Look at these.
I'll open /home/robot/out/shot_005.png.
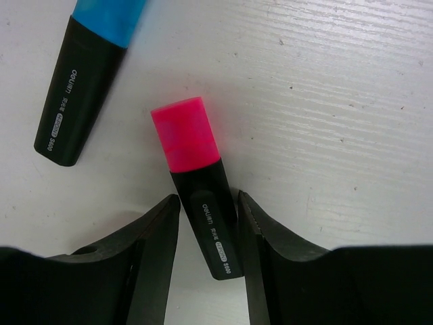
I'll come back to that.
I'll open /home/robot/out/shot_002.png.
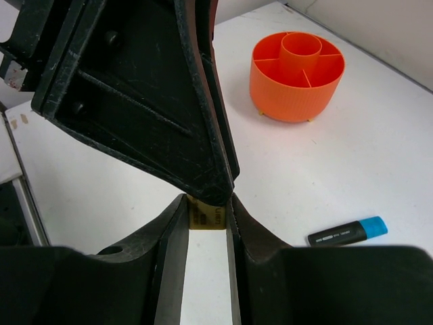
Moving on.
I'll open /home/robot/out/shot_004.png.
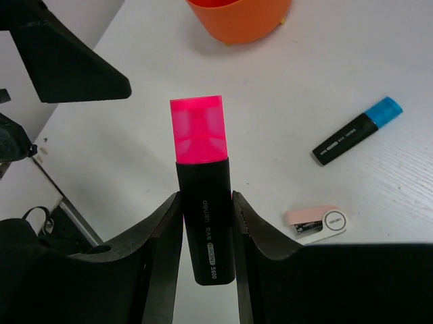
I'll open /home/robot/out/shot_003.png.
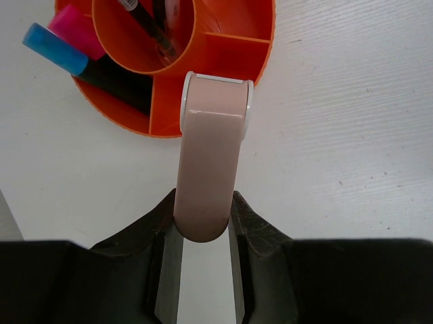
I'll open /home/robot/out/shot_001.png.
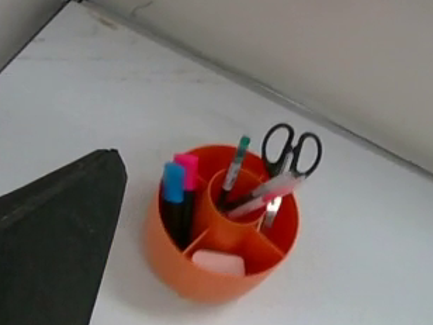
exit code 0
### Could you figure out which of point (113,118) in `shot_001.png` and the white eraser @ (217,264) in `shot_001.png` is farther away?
point (113,118) in `shot_001.png`

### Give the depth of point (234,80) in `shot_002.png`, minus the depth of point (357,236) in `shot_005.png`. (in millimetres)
391

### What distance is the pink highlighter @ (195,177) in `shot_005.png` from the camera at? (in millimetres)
131

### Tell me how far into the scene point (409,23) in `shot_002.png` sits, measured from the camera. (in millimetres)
516

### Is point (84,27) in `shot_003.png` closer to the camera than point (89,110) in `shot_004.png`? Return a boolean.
true

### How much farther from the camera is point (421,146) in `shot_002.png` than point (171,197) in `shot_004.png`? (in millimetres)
309

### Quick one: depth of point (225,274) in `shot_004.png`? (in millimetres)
148

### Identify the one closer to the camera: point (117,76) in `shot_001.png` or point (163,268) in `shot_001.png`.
point (163,268) in `shot_001.png`

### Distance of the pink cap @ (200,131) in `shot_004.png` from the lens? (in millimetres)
129

